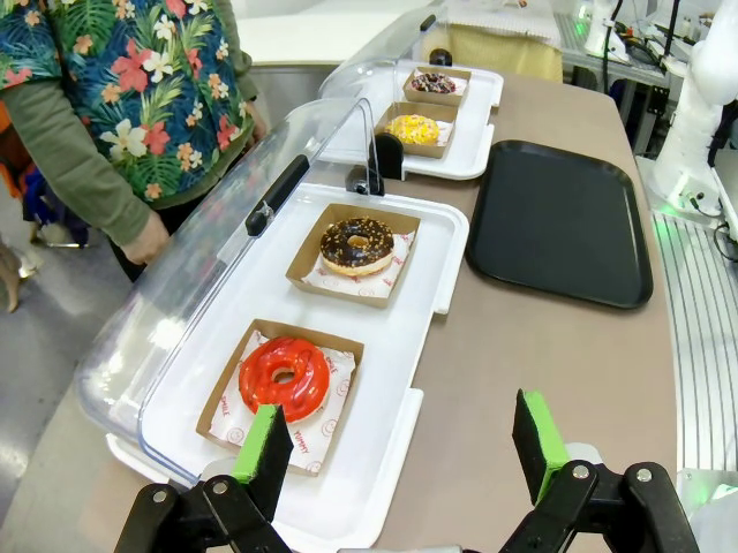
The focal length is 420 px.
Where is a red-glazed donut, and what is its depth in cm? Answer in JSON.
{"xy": [280, 356], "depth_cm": 40.7}
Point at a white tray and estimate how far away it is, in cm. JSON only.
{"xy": [331, 512], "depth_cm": 33.7}
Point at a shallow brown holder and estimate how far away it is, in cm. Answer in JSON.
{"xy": [400, 224], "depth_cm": 55.5}
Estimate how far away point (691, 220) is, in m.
0.747
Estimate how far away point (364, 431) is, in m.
0.389
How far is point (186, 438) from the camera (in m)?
0.390
